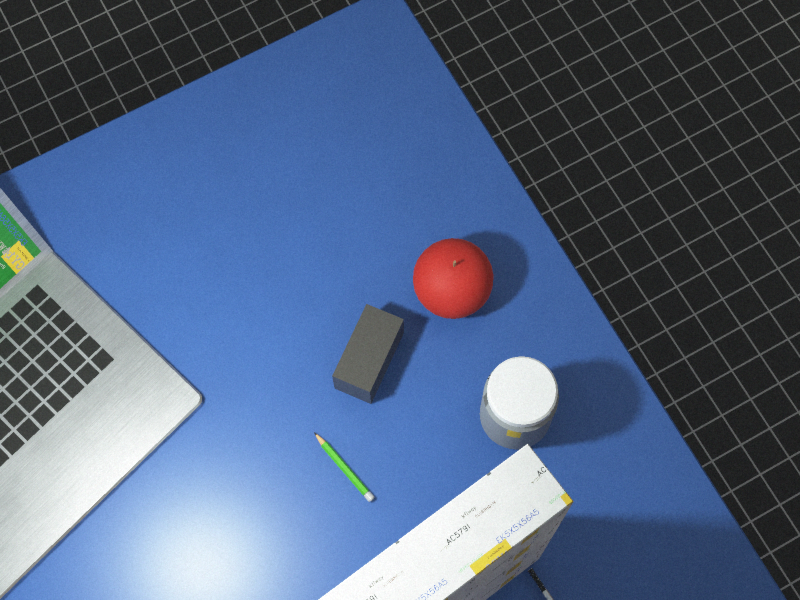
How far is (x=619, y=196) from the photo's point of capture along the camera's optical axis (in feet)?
7.030

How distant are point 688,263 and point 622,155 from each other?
20.4 centimetres

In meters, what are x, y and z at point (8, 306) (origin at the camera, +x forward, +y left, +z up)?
(1.337, 0.382, -0.006)

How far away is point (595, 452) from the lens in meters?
1.298

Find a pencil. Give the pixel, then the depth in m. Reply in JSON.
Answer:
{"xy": [345, 469], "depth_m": 1.287}

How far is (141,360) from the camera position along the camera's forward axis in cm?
131.8

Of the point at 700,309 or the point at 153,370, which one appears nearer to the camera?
the point at 153,370

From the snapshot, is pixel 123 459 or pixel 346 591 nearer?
pixel 346 591

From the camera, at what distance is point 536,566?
1263 millimetres

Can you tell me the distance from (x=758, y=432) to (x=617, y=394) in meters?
0.778

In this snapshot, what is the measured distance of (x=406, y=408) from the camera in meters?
1.313

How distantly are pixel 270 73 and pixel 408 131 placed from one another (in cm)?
15.9

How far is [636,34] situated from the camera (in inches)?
88.05

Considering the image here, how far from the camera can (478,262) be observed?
50.86 inches

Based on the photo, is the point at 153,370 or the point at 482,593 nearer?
the point at 482,593

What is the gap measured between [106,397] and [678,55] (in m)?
1.272

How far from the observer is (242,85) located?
1428 mm

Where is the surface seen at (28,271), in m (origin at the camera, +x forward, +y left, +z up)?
(1.347, 0.365, 0.028)
